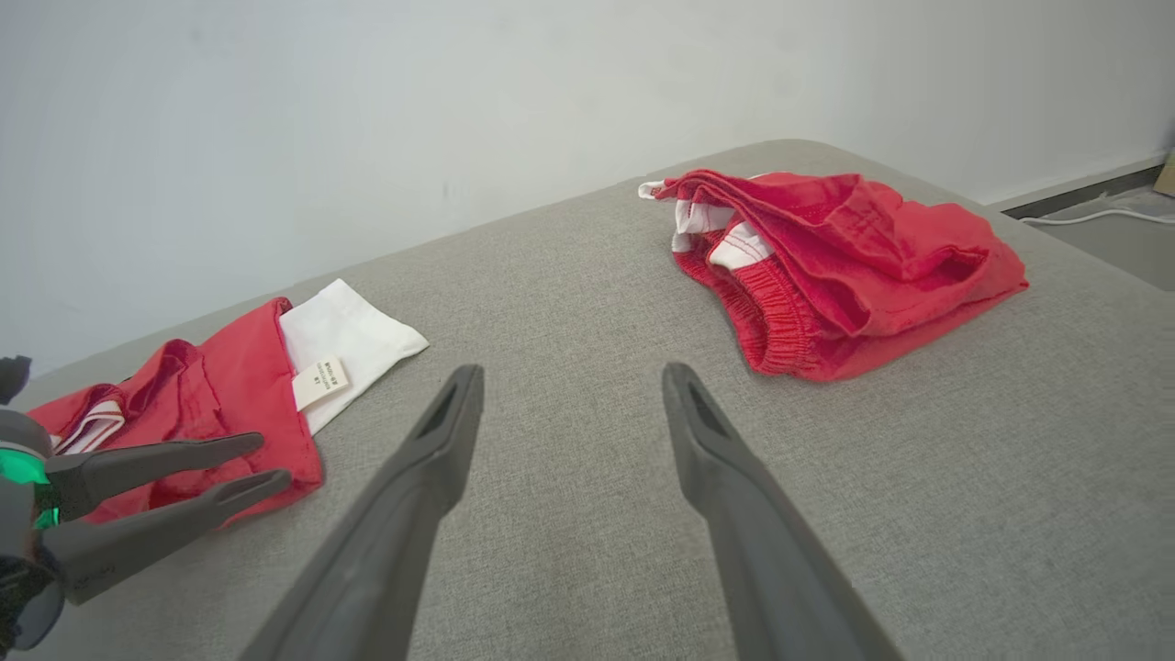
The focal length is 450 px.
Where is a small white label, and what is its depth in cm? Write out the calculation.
Pixel: (319, 382)
Opposite edges: (293, 393), (342, 369)
Size in the image = √((342 − 293)² + (393 − 369)²) = 55 px
Actual size ≈ 3.1 cm
Depth = focal length × actual size ÷ size in the image = 450 × 3.1 ÷ 55 = 25.4 cm
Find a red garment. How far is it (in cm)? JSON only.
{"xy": [209, 391], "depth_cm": 27.5}
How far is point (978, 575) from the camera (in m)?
0.149
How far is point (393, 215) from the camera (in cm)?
58.6
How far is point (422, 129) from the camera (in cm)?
53.5
